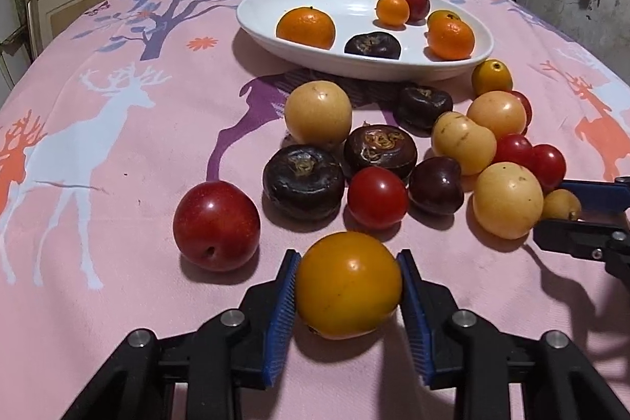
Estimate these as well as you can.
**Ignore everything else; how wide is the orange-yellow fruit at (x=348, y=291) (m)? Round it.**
0.04

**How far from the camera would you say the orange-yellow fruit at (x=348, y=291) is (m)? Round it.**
0.09

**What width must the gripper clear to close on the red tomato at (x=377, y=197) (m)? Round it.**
0.03

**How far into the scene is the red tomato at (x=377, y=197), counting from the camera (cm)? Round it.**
14

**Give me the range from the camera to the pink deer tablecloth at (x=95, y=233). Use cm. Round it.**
13

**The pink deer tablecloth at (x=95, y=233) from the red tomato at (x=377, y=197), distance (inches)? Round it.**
6

